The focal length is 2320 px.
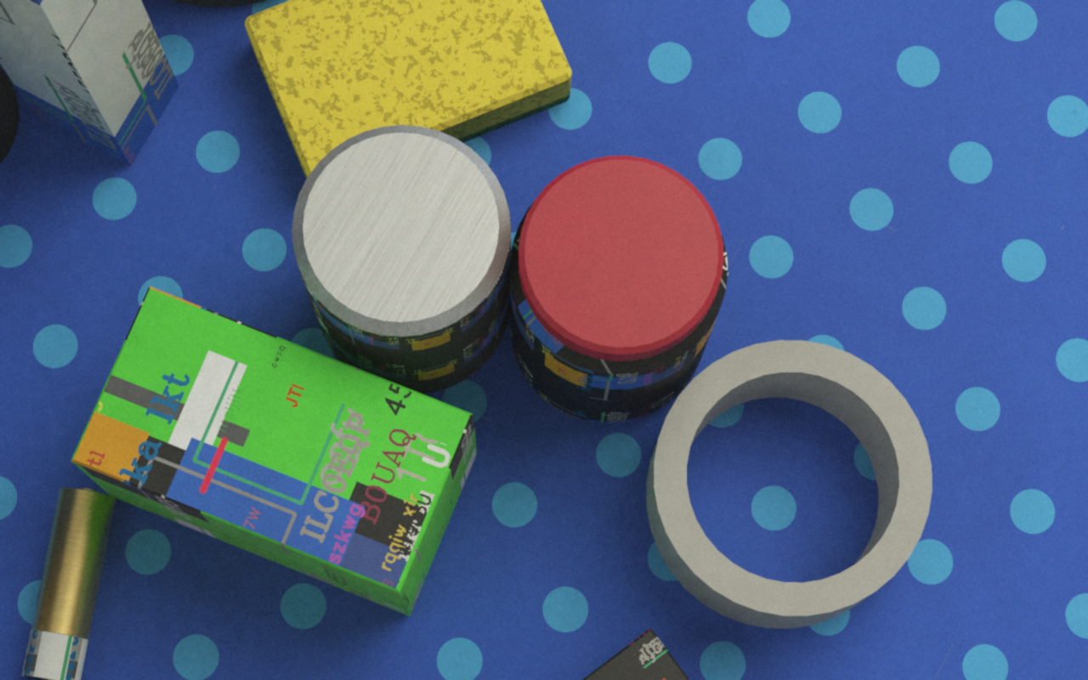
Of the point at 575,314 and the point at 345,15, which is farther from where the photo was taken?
the point at 345,15

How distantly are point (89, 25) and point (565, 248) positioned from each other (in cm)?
17.6

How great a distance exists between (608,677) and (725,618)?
0.068 meters

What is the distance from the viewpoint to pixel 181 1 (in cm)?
90.7

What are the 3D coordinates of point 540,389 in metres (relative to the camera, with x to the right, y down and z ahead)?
(-0.001, 0.019, 0.865)

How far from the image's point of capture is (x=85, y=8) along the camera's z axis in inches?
30.16

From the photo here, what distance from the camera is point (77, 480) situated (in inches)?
34.37

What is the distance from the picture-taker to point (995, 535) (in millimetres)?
873

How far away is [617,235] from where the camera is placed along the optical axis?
77.4cm

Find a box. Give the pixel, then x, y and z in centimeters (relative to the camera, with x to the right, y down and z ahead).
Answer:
[278, 450], at (-9.1, 3.8, 79.3)

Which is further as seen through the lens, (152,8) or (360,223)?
(152,8)

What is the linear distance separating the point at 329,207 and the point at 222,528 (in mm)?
122

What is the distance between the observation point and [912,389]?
2.902ft

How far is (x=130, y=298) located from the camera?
888 millimetres

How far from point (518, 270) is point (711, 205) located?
0.446ft

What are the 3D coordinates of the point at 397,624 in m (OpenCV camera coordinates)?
(-0.054, 0.106, 0.863)

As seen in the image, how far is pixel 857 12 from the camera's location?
0.917 metres
